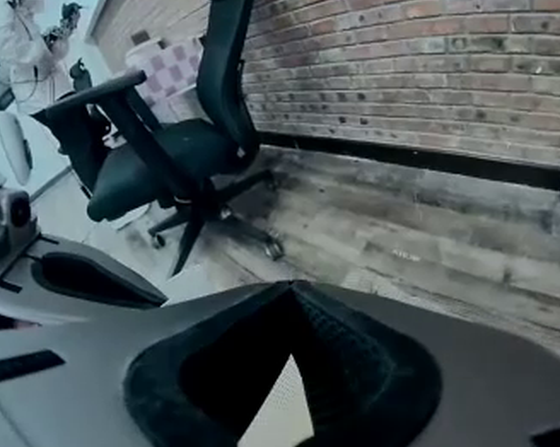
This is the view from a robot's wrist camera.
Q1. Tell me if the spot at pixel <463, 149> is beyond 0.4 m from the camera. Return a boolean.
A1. true

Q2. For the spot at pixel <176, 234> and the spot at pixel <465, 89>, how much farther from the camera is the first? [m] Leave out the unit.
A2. 0.647

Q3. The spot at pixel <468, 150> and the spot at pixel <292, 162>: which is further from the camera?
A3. spot at pixel <292, 162>

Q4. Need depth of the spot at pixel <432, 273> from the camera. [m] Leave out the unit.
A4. 0.679

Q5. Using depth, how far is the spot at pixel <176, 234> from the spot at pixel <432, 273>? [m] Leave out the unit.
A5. 1.094

